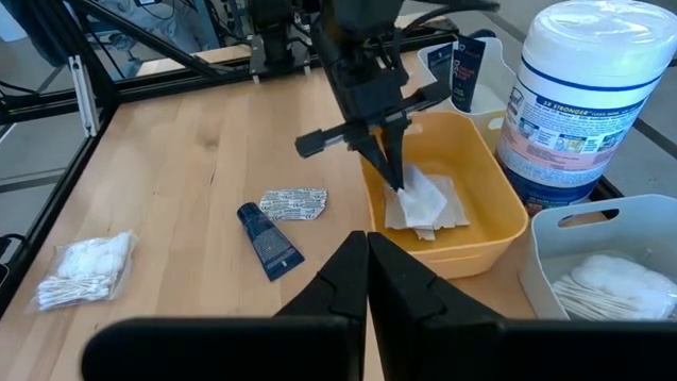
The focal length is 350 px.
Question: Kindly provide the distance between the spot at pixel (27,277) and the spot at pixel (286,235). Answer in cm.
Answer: approx. 33.3 centimetres

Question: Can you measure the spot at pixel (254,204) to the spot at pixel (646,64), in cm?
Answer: approx. 40.3 centimetres

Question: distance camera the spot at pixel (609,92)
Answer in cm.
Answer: approx. 26.8 centimetres

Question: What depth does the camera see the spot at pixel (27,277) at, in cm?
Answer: approx. 43.1 centimetres

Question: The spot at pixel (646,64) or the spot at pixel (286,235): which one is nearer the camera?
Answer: the spot at pixel (646,64)

